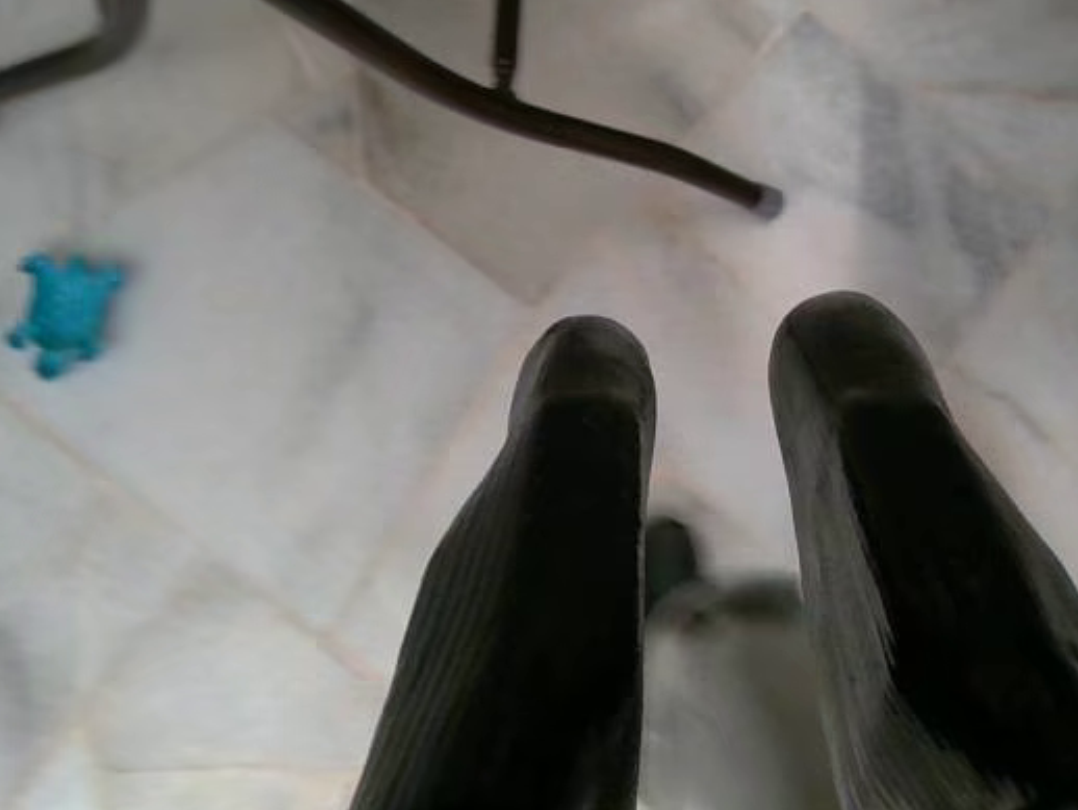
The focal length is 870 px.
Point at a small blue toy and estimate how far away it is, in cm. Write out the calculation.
Location: (65, 309)
Edge pixels: (54, 378), (76, 253)
Apparent span = √((76 − 54)² + (378 − 253)²) = 127 px
True span ≈ 9.2 cm
Distance = focal length × true span ÷ apparent span = 870 × 9.2 ÷ 127 = 63.0 cm
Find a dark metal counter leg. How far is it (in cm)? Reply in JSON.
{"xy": [402, 46], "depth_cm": 44.8}
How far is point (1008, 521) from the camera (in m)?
0.07
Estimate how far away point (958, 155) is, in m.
0.69
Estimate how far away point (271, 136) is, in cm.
65.7
